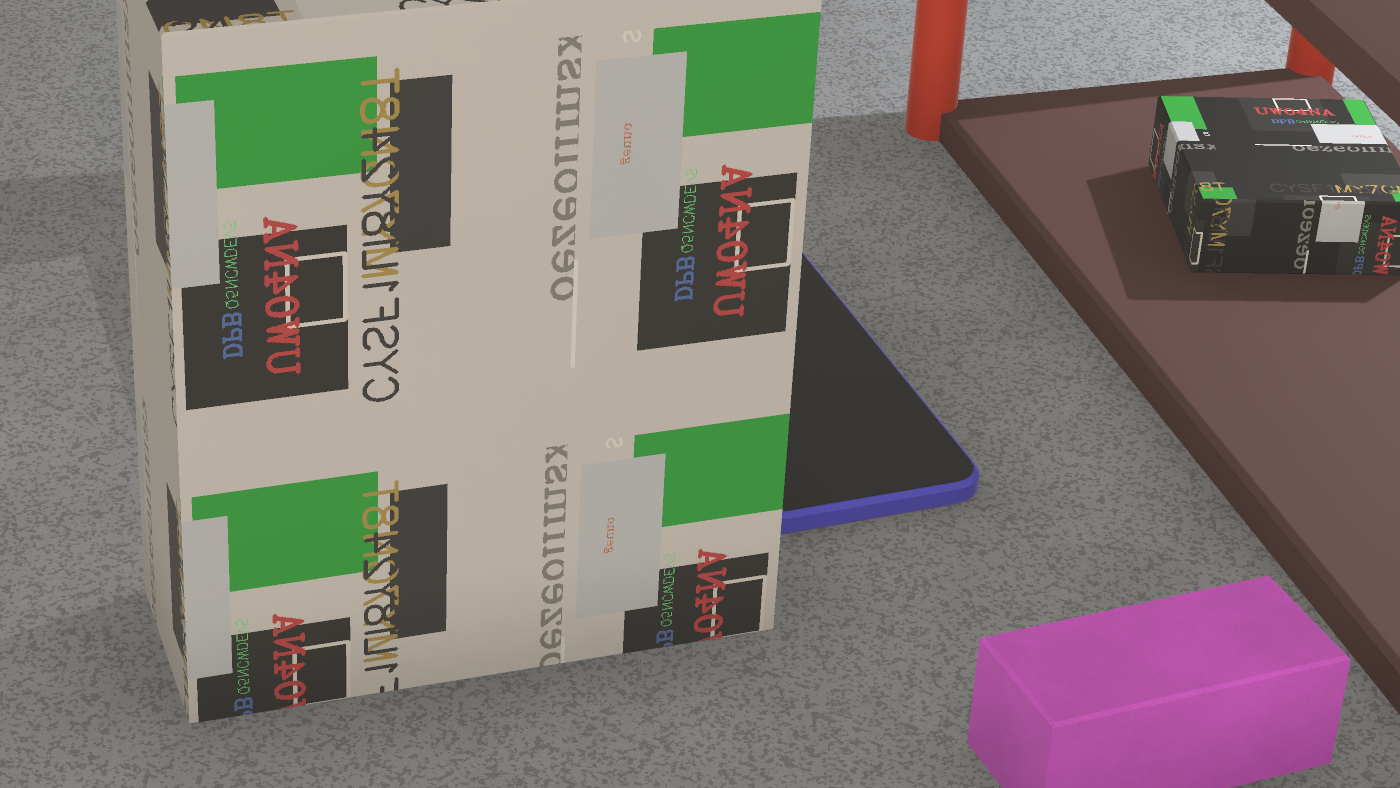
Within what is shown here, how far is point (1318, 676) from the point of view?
849 millimetres

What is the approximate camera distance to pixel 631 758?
857 millimetres

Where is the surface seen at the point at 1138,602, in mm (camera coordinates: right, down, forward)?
(128, 61, 931)

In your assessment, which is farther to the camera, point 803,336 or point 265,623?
point 803,336

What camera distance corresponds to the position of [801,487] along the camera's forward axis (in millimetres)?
960

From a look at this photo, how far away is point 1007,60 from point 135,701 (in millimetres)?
510

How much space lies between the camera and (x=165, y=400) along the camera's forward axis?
2.700 ft

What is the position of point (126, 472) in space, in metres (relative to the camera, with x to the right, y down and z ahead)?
(-0.173, 0.024, 0.963)

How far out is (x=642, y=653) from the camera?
0.898 metres

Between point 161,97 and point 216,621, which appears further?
point 216,621

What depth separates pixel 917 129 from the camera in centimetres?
117.8

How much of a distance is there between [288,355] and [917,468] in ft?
0.781

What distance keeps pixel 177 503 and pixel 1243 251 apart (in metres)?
0.412

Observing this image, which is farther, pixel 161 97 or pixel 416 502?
pixel 416 502

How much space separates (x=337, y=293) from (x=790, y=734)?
178 mm

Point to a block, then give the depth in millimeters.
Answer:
(1161,694), 831 millimeters

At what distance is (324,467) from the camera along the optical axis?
2.725ft

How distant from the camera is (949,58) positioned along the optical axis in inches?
45.75
